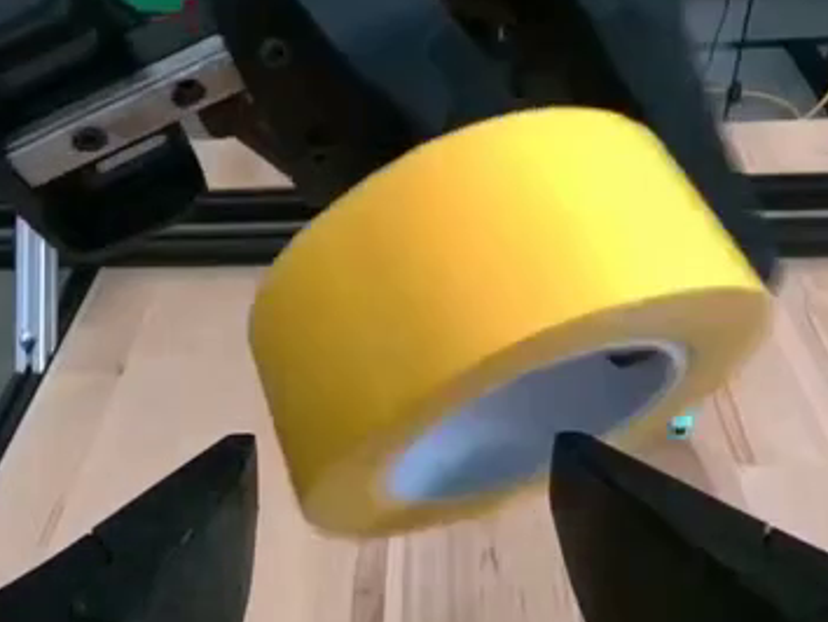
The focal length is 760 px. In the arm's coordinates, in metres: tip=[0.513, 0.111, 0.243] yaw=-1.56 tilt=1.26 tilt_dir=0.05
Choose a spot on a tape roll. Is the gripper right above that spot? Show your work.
Tape roll: pixel (515, 309)
Spot straight below the gripper: (422, 463)
Error right in the picture ≈ 0.010 m
Error up in the picture ≈ -0.015 m, after correcting for the viewing angle (in raw pixels, the point is above the landing spot)
Picture right, in the arm's axes = (cos(yaw), sin(yaw)) = (cos(-1.56), sin(-1.56)) = (0.011, -1.000)
Picture up, in the arm's axes = (-sin(yaw), cos(yaw)) = (1.000, 0.011)
Move = error right × picture right + error up × picture up = 0.010 × (0.011, -1.000) + (-0.015) × (1.000, 0.011) = (-0.015, -0.010) m
Goal = tip + move = (0.513, 0.111) + (-0.015, -0.010) = (0.498, 0.101) m
Length of the move = √((-0.015)² + (-0.010)²) = 0.018 m
Lined up (within 0.02 m)? 0.018 < 0.02, so yes
